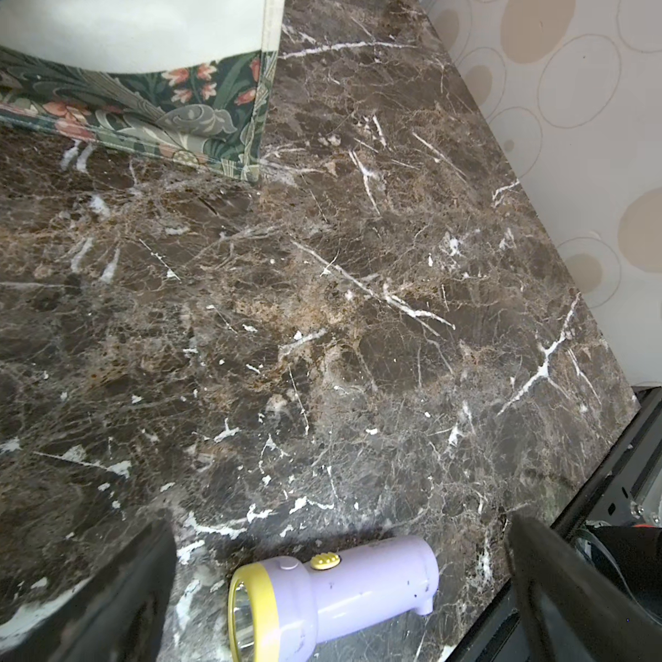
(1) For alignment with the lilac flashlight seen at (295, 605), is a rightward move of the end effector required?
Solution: No.
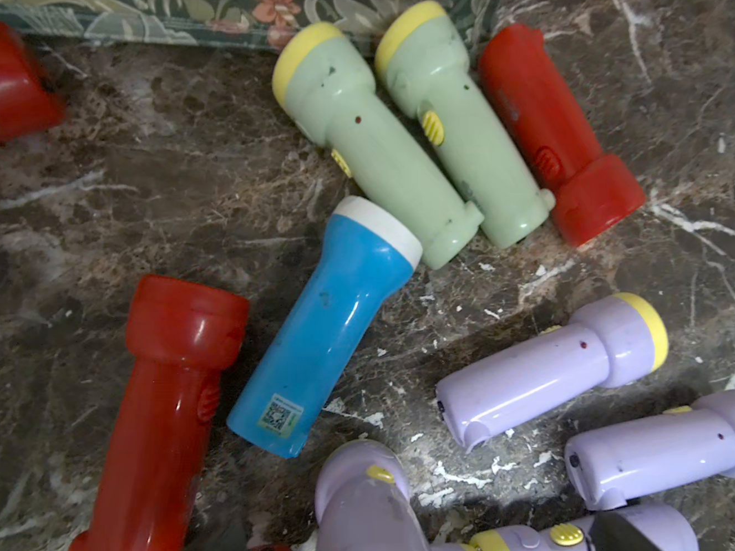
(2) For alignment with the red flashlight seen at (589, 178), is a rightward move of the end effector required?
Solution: Yes.
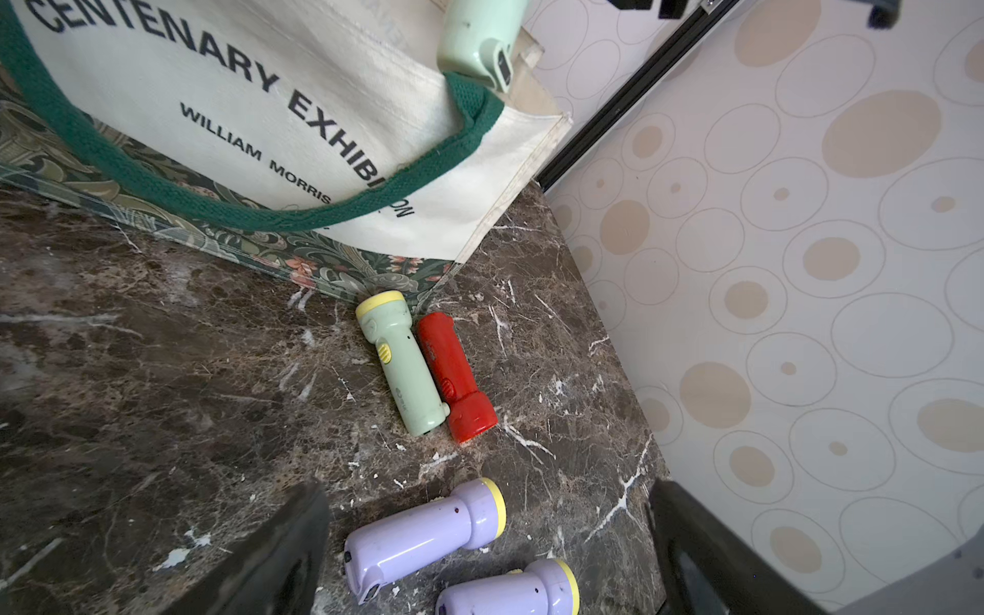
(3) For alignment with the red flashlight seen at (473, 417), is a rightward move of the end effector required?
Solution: No.
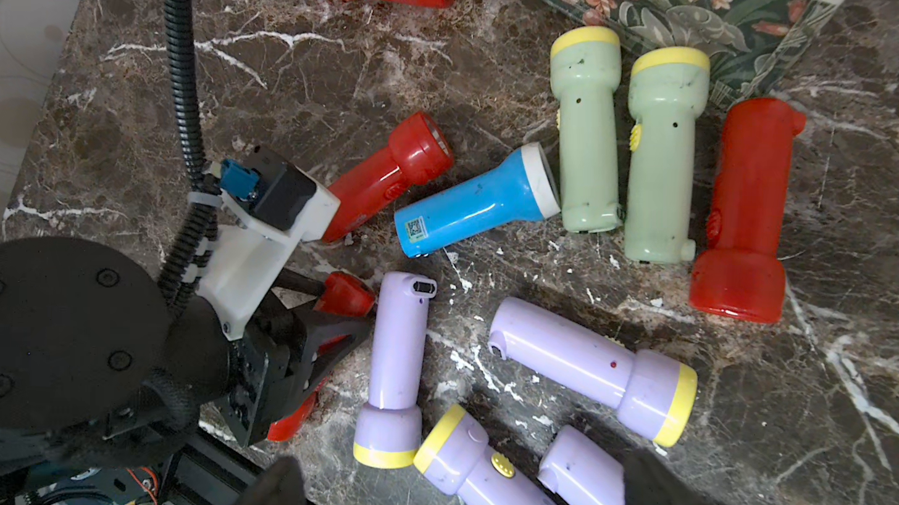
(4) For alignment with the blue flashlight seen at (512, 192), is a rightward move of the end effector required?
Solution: Yes.
